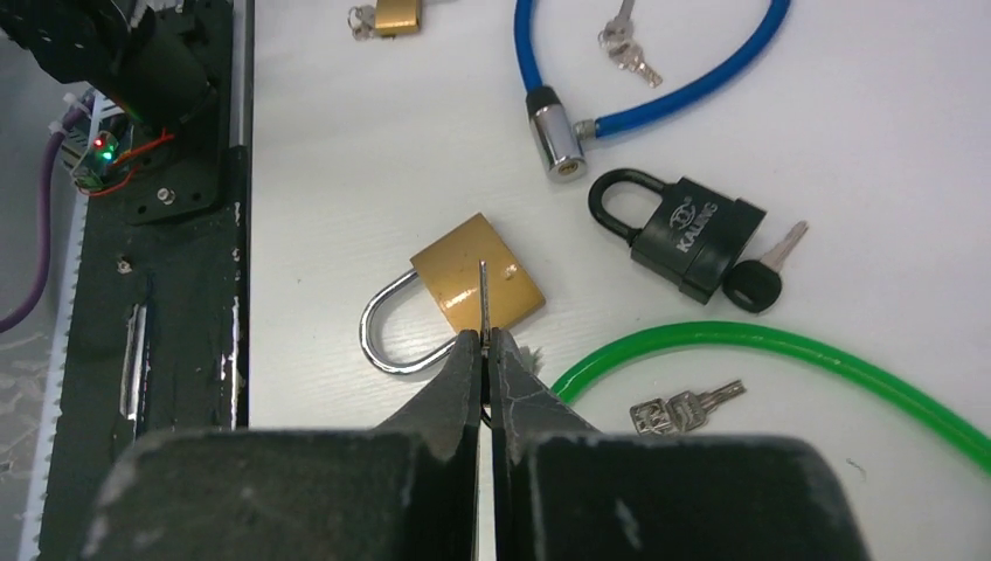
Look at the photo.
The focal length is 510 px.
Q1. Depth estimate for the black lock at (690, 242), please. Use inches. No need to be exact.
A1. The depth is 10 inches.

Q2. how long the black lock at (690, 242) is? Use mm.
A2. 87 millimeters, roughly.

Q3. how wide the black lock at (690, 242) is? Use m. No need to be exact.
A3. 0.05 meters, roughly.

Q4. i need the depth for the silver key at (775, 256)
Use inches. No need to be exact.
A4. I'd estimate 11 inches.

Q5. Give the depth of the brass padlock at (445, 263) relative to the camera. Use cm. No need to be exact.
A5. The brass padlock at (445, 263) sits about 29 centimeters away.

